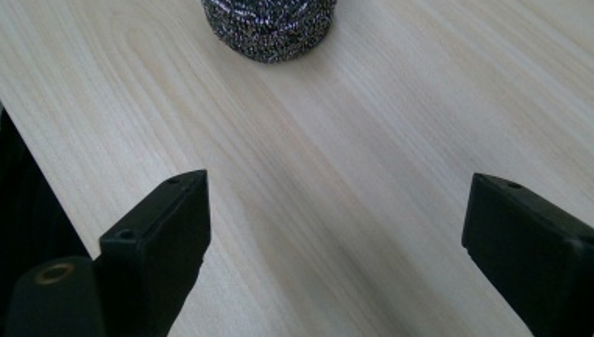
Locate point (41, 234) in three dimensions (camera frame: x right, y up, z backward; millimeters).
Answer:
(-182, -47, -244)

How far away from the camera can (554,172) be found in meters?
0.135

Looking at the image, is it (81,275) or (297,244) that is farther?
(297,244)

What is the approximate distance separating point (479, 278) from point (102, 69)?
194mm

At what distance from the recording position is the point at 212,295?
0.460 ft

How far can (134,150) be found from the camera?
0.156 metres

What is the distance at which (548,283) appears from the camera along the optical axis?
0.066 metres

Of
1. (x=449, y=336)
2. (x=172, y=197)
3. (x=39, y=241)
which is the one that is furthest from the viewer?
(x=39, y=241)

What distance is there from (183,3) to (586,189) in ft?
0.654

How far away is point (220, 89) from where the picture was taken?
158 millimetres

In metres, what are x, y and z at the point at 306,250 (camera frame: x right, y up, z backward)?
(0.004, -0.034, -0.140)

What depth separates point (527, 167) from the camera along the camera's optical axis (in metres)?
0.137

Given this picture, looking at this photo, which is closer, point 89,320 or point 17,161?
point 89,320

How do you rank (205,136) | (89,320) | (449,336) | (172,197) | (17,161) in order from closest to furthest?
(89,320) < (172,197) < (449,336) < (205,136) < (17,161)

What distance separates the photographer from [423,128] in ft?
0.474

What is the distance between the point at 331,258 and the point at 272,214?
30 millimetres

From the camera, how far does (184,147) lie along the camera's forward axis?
154 mm

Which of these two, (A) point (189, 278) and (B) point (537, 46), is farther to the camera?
(B) point (537, 46)

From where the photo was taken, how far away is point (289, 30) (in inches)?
5.19

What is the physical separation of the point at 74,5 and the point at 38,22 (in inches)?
0.80

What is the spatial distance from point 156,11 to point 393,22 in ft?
0.385

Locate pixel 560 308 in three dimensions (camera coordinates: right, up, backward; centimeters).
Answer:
(5.0, -2.7, -6.4)

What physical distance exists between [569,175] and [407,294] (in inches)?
3.21
